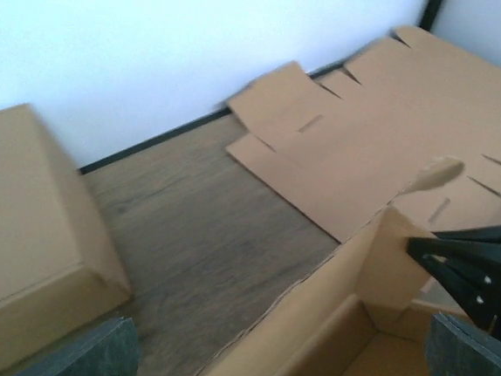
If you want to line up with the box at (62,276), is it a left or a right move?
The box at (62,276)? left.
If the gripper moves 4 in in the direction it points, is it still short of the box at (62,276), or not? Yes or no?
Yes.
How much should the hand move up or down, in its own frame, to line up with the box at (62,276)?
You'd move 4.4 in down.
